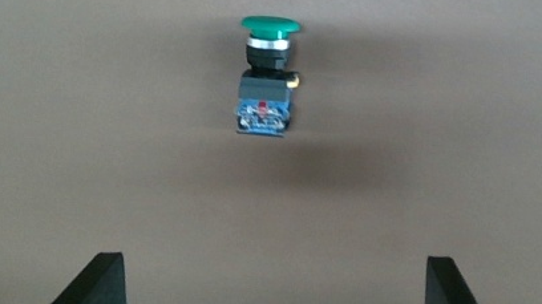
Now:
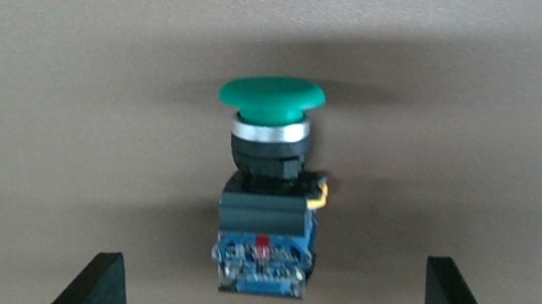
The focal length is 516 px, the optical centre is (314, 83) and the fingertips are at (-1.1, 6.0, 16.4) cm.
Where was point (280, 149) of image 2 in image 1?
[274, 53]
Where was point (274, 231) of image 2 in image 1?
[269, 99]
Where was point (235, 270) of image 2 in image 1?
[247, 120]
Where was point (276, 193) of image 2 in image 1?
[271, 77]
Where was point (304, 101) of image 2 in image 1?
[288, 27]
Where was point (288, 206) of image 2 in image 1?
[277, 84]
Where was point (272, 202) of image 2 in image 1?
[268, 82]
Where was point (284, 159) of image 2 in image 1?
[276, 58]
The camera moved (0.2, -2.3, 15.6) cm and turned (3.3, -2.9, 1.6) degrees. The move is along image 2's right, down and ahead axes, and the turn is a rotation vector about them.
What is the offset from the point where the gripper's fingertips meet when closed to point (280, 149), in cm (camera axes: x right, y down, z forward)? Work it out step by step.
Match in image 1: (274, 53)
Lens distortion: small
Without the rotation = (274, 53) rotated by (-3.3, 2.9, -1.6) degrees = (300, 84)
Parallax in y = 84 - 149 = -65 px
Pixels from centre = 84 - 83 = 1 px
Depth = (focal length * move down - pixels from centre * move ahead) / parallax = (516 * (-2.3) - 1 * 15.6) / (-65) = (-1186.8 - 15.6) / (-65) = -1202.4 / (-65) = 18.5 cm
Right of the camera = (x - centre x) * depth / focal length = (280 - 314) * 18.5 / 516 = -1.2 cm
Down from the camera = (y - centre y) * depth / focal length = (149 - 83) * 18.5 / 516 = 2.4 cm
Offset = (right, down, depth) - fingertips = (-1.2, 2.4, 18.5) - (-1.1, 6.0, 16.4) = (-0.1, -3.6, 2.1) cm
Is that point where the fingertips would close? no
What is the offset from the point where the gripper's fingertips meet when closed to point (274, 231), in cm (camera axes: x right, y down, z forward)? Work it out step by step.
Match in image 1: (269, 99)
Lens distortion: small
Without the rotation = (269, 99) rotated by (-3.3, 2.9, -1.6) degrees = (296, 130)
Parallax in y = 130 - 231 = -101 px
Pixels from centre = 130 - 83 = 47 px
Depth = (focal length * move down - pixels from centre * move ahead) / parallax = (516 * (-2.3) - 47 * 15.6) / (-101) = (-1186.8 - 733.2) / (-101) = -1920 / (-101) = 19.0 cm
Right of the camera = (x - centre x) * depth / focal length = (274 - 314) * 19.0 / 516 = -1.5 cm
Down from the camera = (y - centre y) * depth / focal length = (231 - 83) * 19.0 / 516 = 5.4 cm
Offset = (right, down, depth) - fingertips = (-1.5, 5.4, 19.0) - (-1.1, 6.0, 16.4) = (-0.4, -0.6, 2.6) cm
Is that point where the fingertips would close? no
